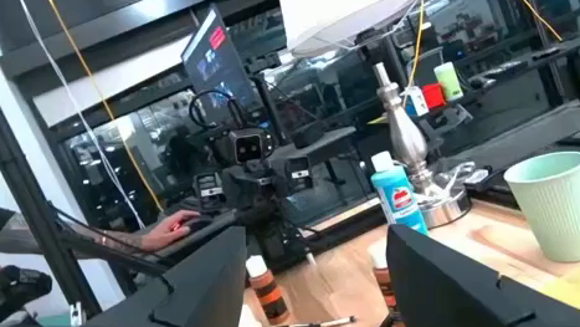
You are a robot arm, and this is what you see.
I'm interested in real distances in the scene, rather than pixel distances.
1. What's the as-the-crow-flies distance from the point at (338, 250) to the point at (57, 34)? Roughly is fine. Reply in plain English.
As the crow flies, the point at (338, 250) to the point at (57, 34) is 332 cm.
2. What's the as-the-crow-flies distance from the point at (242, 83) to the point at (563, 183)? Roughly is fine. Reply in plain English.
As the crow flies, the point at (242, 83) to the point at (563, 183) is 97 cm.
3. What's the as-the-crow-flies distance from the point at (350, 83) to the point at (189, 289)? Roughly is fine. Reply in plain English.
As the crow flies, the point at (350, 83) to the point at (189, 289) is 348 cm.
4. In this picture, how far from the camera is the point at (563, 183)? Roughly is fine. Reply in plain English.
The depth of the point at (563, 183) is 42 cm.
5. Depth ordering question: the point at (350, 83) in front of the point at (338, 250) relative to the camera? (yes/no)
No
6. Compare the depth of the point at (242, 83) and the point at (57, 34). Which is farther? Reply in plain English.
Of the point at (242, 83) and the point at (57, 34), the one farther from the camera is the point at (57, 34).
7. How far off is the point at (326, 274) from whoever took this picture? Roughly is fine. Reply in plain English.
Relative to the camera, the point at (326, 274) sits at a depth of 68 cm.
8. Guess how far the point at (189, 289) is from the lens. Roughly is fine. Reply in plain English.
In this image, the depth of the point at (189, 289) is roughly 7 cm.
